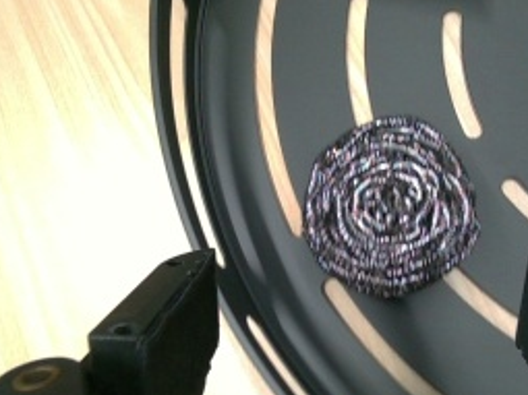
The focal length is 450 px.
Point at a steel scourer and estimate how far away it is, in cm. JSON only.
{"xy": [394, 209], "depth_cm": 14.0}
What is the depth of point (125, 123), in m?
0.198
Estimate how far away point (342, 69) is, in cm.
18.8
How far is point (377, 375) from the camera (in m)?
0.171
